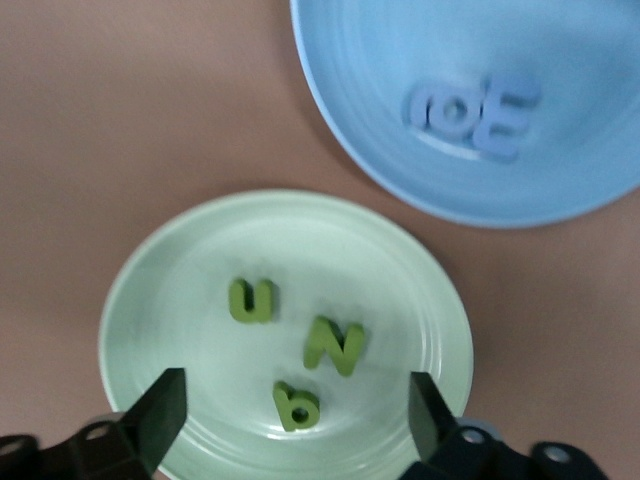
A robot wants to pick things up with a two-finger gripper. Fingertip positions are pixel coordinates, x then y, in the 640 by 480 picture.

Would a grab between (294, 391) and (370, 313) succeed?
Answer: No

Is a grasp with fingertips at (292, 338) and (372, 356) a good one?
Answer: Yes

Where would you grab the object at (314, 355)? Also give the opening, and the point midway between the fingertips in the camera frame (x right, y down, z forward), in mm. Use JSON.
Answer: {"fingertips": [[288, 337], [377, 353]], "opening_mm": 52, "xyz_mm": [6, 57, 219]}

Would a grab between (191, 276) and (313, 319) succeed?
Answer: No

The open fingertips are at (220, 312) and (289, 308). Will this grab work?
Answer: Yes

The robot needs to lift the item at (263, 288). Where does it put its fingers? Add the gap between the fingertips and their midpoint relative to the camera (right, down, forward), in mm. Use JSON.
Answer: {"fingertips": [[213, 298], [293, 300]], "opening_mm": 44, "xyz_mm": [-38, 30, 212]}

